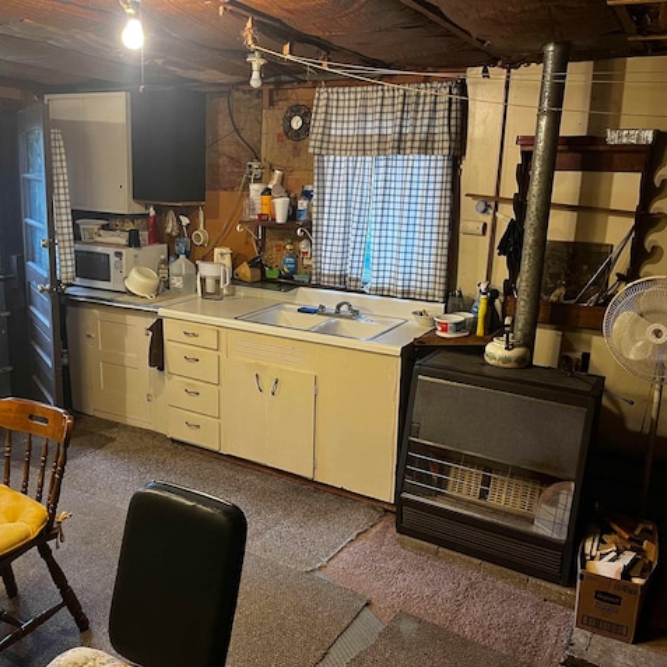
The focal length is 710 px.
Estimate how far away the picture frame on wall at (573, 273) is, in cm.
332.0
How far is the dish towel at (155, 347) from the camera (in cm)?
406.6
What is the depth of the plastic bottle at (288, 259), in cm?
427.3
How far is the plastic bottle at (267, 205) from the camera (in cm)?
415.6
